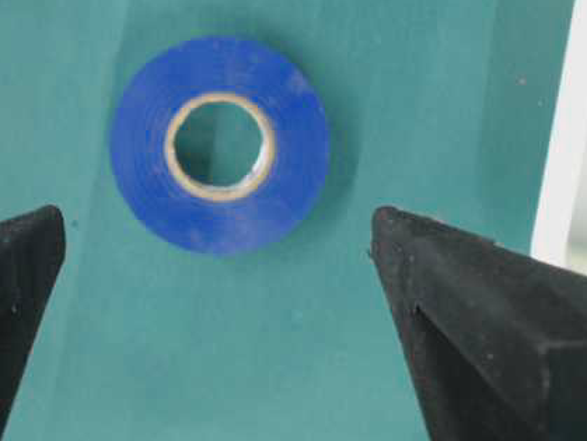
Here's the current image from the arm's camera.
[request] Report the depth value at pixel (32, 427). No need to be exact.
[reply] 32 cm
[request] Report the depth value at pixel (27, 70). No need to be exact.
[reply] 30 cm
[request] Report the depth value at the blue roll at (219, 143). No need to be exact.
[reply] 31 cm
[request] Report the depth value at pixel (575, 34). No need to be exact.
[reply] 28 cm
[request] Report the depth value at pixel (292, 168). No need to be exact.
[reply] 30 cm
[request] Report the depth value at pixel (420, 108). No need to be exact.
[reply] 32 cm
